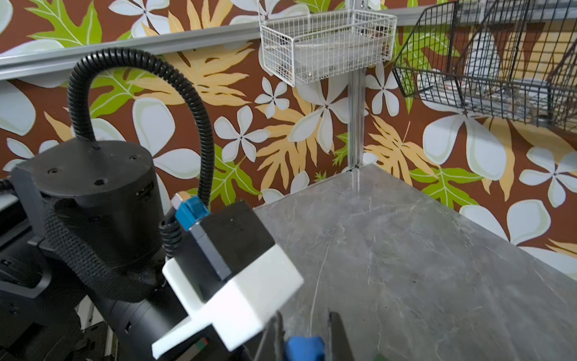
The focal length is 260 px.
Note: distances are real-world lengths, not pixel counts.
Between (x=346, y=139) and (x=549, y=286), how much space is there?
579mm

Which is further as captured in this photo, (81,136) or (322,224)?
(322,224)

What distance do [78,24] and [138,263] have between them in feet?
1.646

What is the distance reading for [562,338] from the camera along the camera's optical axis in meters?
0.356

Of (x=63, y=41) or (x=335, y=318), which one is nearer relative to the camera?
(x=335, y=318)

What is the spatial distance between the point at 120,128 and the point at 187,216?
1.779 feet

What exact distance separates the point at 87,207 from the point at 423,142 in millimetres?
674

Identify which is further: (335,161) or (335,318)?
(335,161)

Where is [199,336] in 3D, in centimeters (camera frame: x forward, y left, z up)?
(14.2, 4.9, -8.2)

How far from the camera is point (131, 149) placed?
0.162 meters

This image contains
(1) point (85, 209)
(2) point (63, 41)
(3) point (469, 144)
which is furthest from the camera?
(3) point (469, 144)

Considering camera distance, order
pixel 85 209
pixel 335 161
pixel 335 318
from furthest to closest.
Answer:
pixel 335 161
pixel 85 209
pixel 335 318

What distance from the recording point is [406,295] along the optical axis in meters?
0.443

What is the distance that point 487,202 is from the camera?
529mm

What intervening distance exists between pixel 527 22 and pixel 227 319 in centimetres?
53.8

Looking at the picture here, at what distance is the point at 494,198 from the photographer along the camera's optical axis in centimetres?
51.3

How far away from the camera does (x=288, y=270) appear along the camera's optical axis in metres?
0.108

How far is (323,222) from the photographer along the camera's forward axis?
0.632 m

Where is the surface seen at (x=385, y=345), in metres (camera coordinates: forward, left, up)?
(0.382, -0.149, -0.236)

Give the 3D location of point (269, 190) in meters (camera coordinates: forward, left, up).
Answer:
(0.789, 0.057, -0.030)

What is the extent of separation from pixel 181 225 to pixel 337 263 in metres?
0.452

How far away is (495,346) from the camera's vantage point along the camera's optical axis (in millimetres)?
359

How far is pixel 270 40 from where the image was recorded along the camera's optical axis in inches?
21.33
